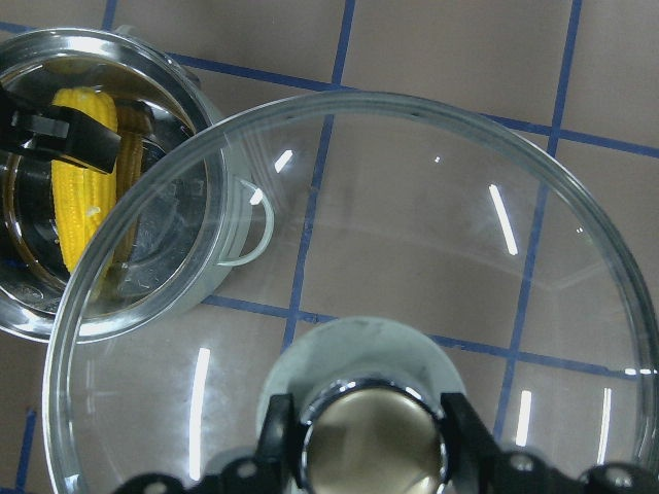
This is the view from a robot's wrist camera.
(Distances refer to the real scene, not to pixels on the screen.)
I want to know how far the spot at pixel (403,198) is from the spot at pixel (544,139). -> 16.6 cm
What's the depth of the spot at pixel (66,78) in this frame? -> 39.4 cm
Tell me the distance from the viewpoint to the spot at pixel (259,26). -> 48.8 cm
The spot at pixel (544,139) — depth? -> 49.7 cm
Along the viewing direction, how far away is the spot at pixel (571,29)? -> 49.6 cm
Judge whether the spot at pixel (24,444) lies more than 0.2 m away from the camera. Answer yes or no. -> yes
